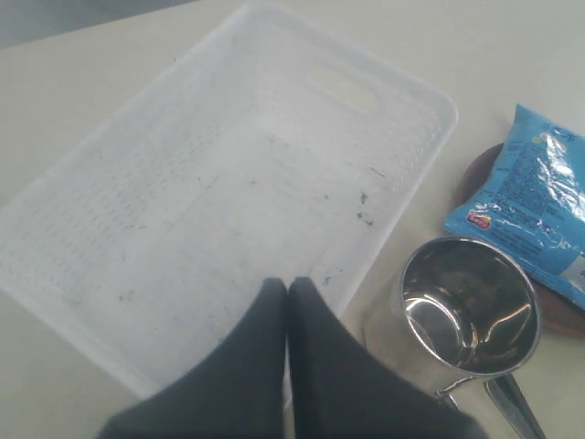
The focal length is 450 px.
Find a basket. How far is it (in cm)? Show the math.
Pixel: (430, 101)
Edges: (73, 344), (396, 69)
Span in pixels = √((396 - 73)² + (344 - 69)²) = 424 px
Actual span ≈ 24.7 cm
Depth = focal length · actual span / span in pixels = 450 · 24.7 / 424 = 26.2 cm
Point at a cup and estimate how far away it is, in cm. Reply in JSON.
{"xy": [466, 307], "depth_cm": 26.2}
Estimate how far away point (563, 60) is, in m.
0.425
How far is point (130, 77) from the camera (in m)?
0.357
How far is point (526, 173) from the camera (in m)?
0.302
